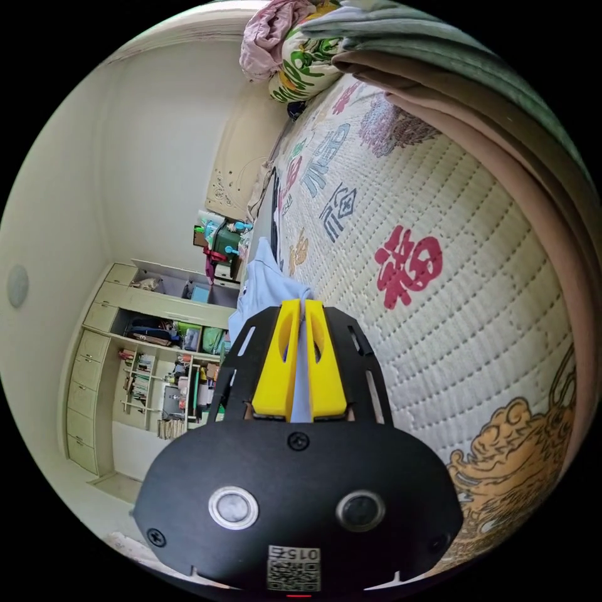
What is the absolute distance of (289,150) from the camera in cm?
73.8

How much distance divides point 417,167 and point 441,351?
0.426 ft

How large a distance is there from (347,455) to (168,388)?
10.852ft

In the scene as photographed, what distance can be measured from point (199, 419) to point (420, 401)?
294.7cm

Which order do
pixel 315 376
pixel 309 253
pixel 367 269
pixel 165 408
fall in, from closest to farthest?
1. pixel 315 376
2. pixel 367 269
3. pixel 309 253
4. pixel 165 408

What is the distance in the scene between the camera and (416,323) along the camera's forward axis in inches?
3.47

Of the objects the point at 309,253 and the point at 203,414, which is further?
the point at 203,414

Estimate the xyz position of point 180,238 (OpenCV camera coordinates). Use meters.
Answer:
(-1.824, -1.015, 2.181)

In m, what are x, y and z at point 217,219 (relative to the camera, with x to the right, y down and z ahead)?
(-1.086, -1.124, 1.984)

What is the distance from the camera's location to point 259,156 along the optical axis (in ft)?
4.739

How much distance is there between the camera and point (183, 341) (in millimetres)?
2501

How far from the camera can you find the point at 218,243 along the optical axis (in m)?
2.041

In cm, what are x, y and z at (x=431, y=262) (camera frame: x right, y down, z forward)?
(7.3, -2.5, 8.3)

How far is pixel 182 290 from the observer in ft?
9.596

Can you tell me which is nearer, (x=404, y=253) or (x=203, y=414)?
(x=404, y=253)

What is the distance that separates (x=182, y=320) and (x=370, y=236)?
3082mm

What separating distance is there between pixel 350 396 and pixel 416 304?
0.212ft

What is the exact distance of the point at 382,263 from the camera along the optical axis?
11.8cm

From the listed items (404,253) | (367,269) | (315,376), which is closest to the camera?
(315,376)

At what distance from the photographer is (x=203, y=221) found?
198.1cm

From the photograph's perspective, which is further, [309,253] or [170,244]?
[170,244]

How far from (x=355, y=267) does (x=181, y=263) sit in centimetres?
323.4

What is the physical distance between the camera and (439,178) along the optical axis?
7.6 centimetres
